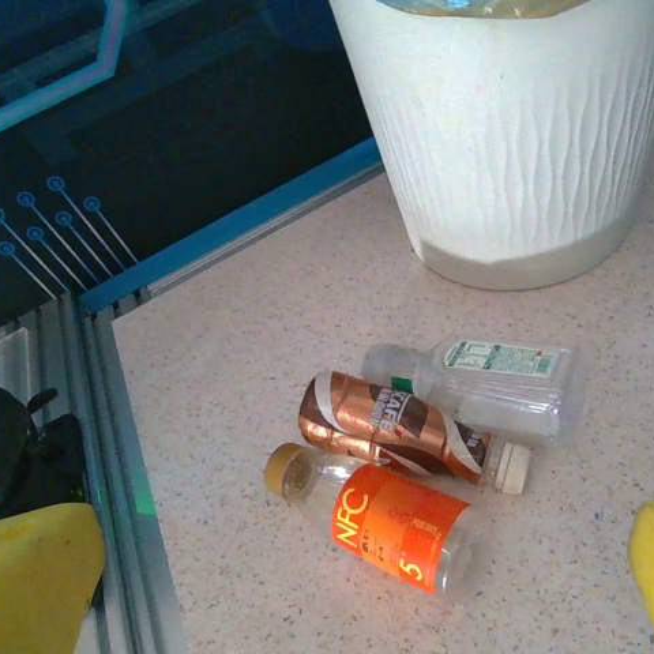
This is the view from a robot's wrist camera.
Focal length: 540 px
Looking through the back of a transparency of this image, is the white label at pixel (504, 359) on the left or right of the orange-labelled bottle at pixel (398, 529)?
=> left
If this photo were rotated a quarter turn counterclockwise, would the white label at pixel (504, 359) end up above or below the orange-labelled bottle at pixel (398, 529)?
=> above
